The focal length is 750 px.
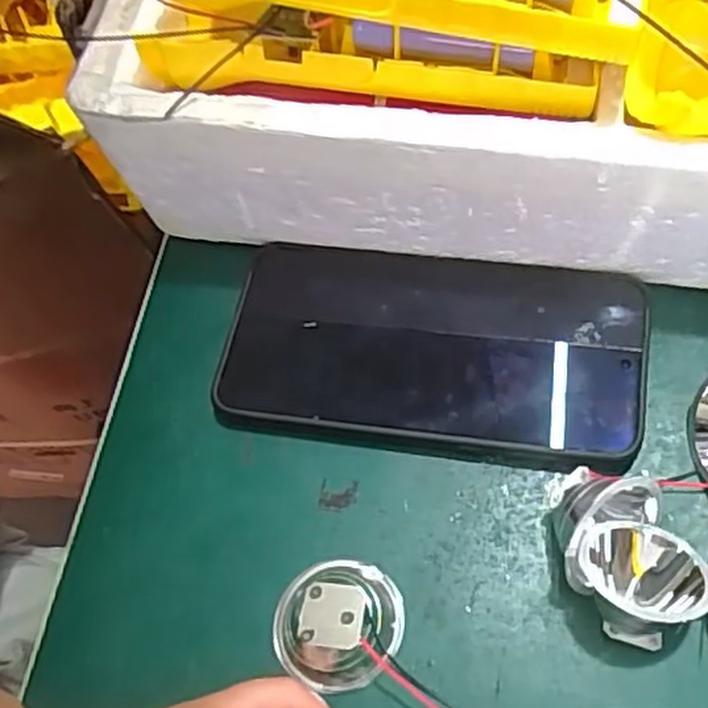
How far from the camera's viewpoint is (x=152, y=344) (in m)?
0.330

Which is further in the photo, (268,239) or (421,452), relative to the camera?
(268,239)

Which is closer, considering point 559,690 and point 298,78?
point 559,690

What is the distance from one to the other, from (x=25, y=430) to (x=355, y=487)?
51.4 cm

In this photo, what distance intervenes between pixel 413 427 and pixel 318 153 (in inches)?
4.11

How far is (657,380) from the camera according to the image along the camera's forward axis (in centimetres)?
28.6

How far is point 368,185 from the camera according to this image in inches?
11.20

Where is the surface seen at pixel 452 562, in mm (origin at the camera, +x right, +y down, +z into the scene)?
(37, 76, 270)

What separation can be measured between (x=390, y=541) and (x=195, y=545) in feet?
0.241

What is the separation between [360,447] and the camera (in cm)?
29.6

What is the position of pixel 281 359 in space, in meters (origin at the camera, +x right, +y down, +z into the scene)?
(-0.027, 0.002, 0.309)

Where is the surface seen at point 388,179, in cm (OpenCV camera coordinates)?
(1.4, -6.3, 27.8)

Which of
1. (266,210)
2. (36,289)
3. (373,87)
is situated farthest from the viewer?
(36,289)

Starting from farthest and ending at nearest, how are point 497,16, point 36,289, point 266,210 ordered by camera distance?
1. point 36,289
2. point 266,210
3. point 497,16

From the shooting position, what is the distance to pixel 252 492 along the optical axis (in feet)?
0.981

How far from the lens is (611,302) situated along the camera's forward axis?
0.291 metres

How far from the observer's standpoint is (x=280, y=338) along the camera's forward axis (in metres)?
0.314

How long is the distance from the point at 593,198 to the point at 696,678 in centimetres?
16.9

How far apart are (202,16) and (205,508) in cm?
17.8

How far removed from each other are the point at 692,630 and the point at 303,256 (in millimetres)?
214

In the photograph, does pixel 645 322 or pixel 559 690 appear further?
pixel 645 322

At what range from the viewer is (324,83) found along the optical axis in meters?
0.285

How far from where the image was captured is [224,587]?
0.924 ft
